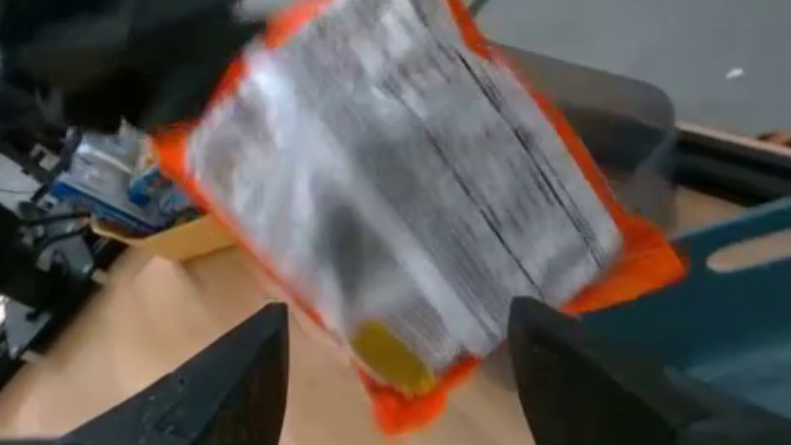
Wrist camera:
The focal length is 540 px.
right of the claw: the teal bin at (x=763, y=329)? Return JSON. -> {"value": true}
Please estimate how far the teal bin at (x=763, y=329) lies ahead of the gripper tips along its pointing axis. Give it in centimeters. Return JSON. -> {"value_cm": 9.5}
